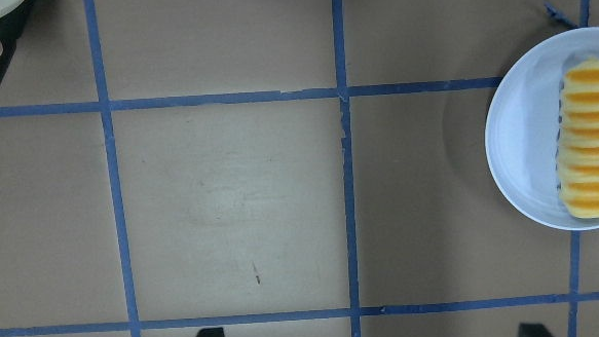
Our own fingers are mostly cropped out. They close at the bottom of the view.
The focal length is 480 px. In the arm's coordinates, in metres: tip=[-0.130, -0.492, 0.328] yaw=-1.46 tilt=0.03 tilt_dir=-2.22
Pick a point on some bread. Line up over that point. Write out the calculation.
Bread: at (594, 144)
Spot straight below the gripper: (338, 175)
Offset right in the picture ≈ 0.239 m
Offset up in the picture ≈ 0.032 m
Picture right, in the arm's axes = (cos(yaw), sin(yaw)) = (cos(-1.46), sin(-1.46)) = (0.111, -0.994)
Picture up, in the arm's axes = (-sin(yaw), cos(yaw)) = (0.994, 0.111)
Move = offset right × picture right + offset up × picture up = 0.239 × (0.111, -0.994) + 0.032 × (0.994, 0.111) = (0.058, -0.234) m
Goal = tip + move = (-0.130, -0.492) + (0.058, -0.234) = (-0.072, -0.726) m
Distance to move = √(0.058² + (-0.234)²) = 0.241 m
Lined up before the move (within 0.02 m)? 0.241 ≥ 0.02, so no
